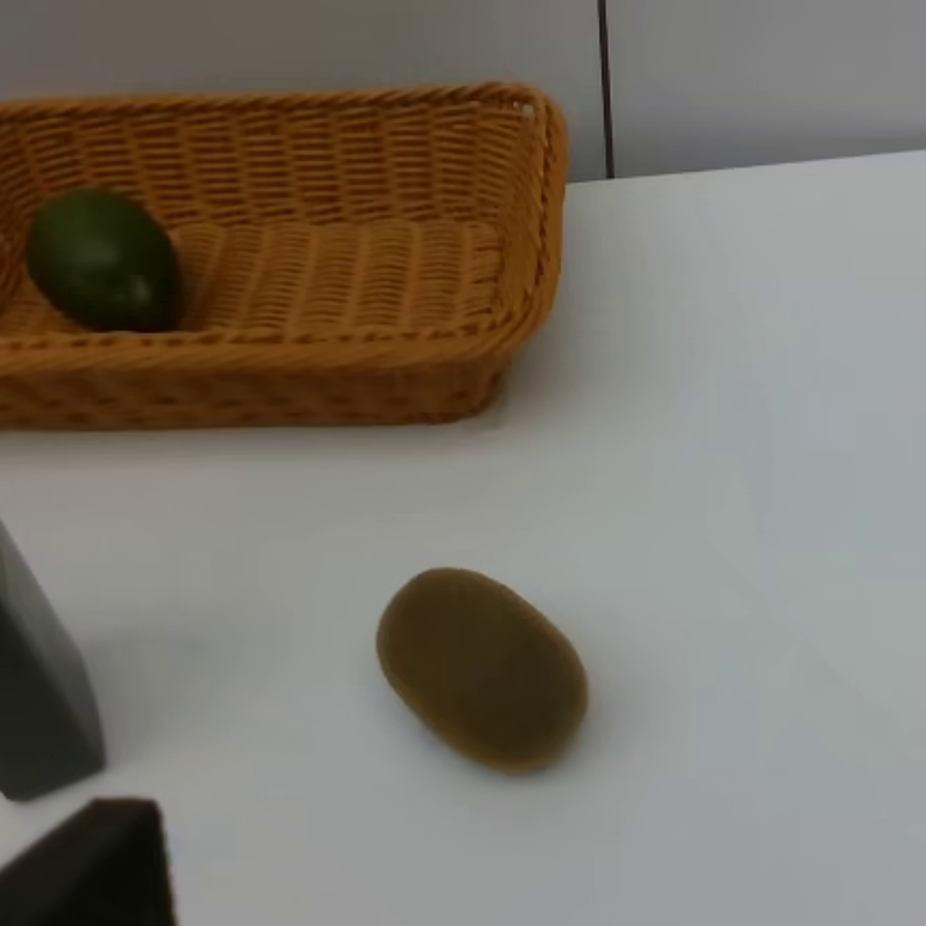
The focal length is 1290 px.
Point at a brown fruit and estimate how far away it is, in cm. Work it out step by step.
Position in the image: (484, 669)
Endpoints: (402, 588), (566, 752)
Apparent size = √((566 − 402)² + (752 − 588)²) = 232 px
Actual size ≈ 8.2 cm
Depth = focal length × actual size ÷ apparent size = 1290 × 8.2 ÷ 232 = 45.6 cm
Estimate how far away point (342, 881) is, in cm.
41.7
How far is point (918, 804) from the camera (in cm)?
42.3
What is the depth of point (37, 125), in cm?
63.3
